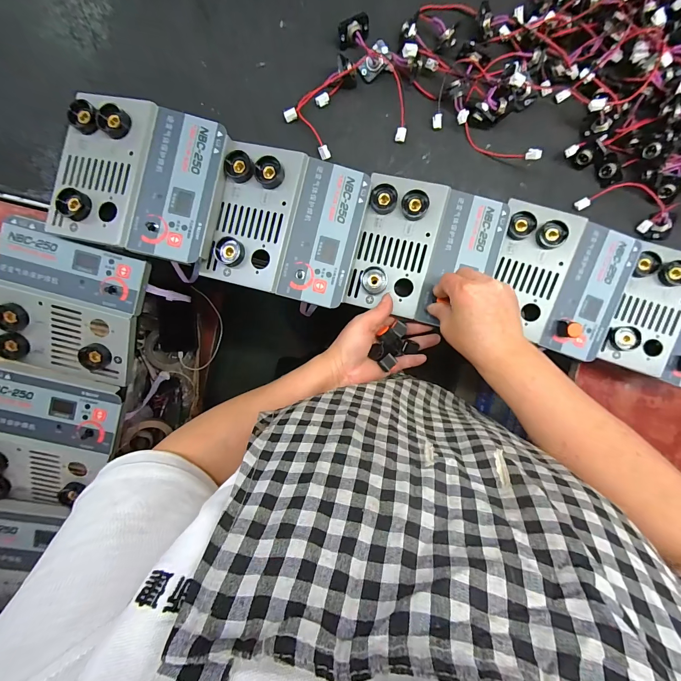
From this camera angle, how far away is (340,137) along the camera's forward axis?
0.40m

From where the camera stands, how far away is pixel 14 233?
36.0cm

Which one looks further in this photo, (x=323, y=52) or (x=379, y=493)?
(x=323, y=52)

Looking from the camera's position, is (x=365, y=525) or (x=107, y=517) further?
(x=107, y=517)

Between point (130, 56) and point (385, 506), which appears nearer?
point (385, 506)

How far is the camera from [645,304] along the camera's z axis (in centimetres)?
41.4

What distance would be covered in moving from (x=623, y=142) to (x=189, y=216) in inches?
21.43

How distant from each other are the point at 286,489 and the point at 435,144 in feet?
1.40

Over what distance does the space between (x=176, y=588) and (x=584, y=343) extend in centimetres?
46.4

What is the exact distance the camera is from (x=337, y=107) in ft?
1.30

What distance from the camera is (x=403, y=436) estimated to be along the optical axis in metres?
0.23

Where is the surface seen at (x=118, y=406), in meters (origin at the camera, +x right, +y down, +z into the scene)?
(-0.260, 0.078, 0.386)

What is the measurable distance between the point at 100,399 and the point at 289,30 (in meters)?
0.49

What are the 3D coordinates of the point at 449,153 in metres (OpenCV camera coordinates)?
(0.137, -0.235, 0.414)

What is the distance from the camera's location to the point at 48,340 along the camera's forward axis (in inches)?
15.08

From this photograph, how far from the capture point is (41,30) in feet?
1.23

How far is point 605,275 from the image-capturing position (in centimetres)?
39.9

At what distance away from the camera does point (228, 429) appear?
0.29m

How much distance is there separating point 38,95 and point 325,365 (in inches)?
17.47

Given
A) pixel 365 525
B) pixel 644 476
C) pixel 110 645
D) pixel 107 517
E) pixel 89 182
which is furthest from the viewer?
pixel 89 182

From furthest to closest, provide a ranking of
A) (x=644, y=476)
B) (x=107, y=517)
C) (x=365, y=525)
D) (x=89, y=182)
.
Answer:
(x=89, y=182) → (x=644, y=476) → (x=107, y=517) → (x=365, y=525)

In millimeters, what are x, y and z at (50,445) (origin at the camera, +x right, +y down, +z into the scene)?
(-340, 123, 387)

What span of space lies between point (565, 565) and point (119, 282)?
0.45 metres
